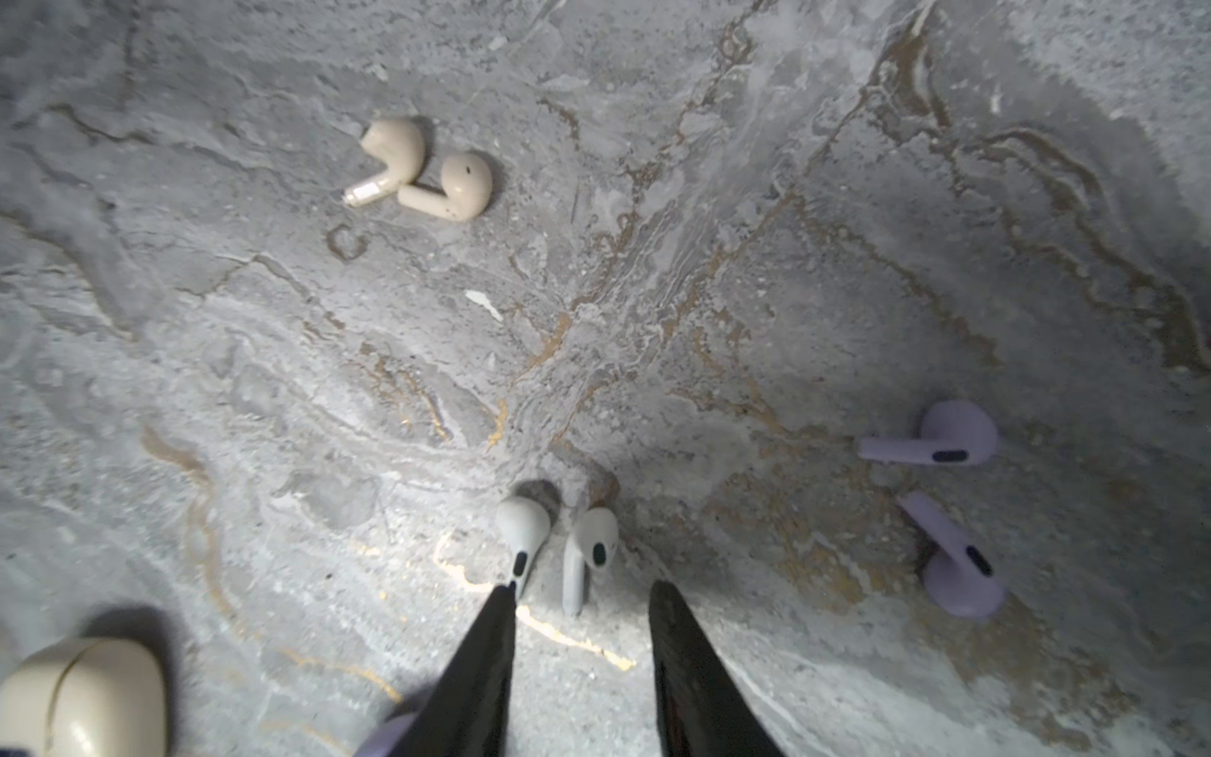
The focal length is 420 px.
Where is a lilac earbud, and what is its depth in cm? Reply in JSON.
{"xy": [965, 590], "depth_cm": 11.1}
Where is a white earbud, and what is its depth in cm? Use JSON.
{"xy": [393, 140], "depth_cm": 12.6}
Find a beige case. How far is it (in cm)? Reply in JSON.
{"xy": [82, 698], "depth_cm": 12.4}
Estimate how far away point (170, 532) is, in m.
0.14
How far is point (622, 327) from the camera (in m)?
0.13
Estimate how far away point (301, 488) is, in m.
0.14
